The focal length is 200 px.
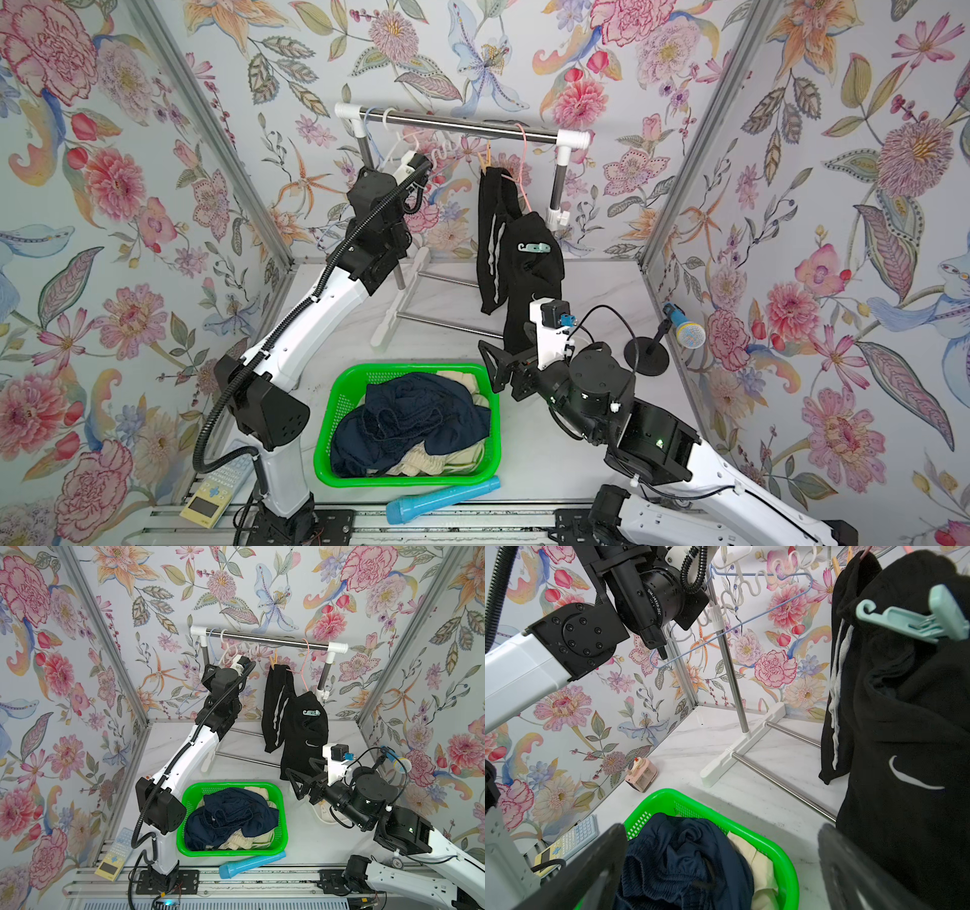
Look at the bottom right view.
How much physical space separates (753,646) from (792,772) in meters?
0.407

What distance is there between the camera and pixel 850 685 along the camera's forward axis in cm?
28.8

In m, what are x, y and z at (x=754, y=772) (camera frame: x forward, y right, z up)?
(0.598, 0.076, -0.120)

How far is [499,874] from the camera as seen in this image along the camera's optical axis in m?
0.287

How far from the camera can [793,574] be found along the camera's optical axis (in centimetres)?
51.8

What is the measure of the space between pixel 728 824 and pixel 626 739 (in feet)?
1.916

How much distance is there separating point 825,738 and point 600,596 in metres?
0.465

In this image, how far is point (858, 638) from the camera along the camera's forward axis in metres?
0.269

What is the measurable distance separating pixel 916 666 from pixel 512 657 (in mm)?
353

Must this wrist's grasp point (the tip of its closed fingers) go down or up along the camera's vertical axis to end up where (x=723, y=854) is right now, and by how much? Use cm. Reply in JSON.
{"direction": "down", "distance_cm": 15.2}

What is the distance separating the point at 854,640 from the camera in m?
0.277

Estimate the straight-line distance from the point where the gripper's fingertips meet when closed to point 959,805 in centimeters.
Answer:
16.2

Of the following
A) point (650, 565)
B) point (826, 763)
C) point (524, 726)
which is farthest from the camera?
point (524, 726)

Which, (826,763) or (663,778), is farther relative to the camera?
(663,778)

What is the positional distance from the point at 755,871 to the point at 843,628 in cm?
38.3

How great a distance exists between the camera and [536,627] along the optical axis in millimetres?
179

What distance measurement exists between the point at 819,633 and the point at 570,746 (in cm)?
82.9

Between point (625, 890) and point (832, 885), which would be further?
point (625, 890)

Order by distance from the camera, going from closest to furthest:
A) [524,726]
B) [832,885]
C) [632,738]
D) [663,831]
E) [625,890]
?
1. [832,885]
2. [625,890]
3. [663,831]
4. [524,726]
5. [632,738]

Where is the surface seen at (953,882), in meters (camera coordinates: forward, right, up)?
(0.168, 0.174, -0.111)

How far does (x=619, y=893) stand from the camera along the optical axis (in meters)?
0.323

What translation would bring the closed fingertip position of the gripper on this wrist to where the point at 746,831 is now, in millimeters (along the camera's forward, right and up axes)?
(282, 36, -128)

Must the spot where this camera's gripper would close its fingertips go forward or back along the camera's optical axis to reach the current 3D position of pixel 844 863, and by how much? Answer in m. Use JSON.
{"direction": "back", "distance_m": 0.018}

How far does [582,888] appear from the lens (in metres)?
0.068

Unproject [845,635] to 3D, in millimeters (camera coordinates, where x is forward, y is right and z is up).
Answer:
(277, 159, 116)

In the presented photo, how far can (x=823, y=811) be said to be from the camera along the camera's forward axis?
446 mm

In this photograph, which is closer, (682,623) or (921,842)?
(921,842)
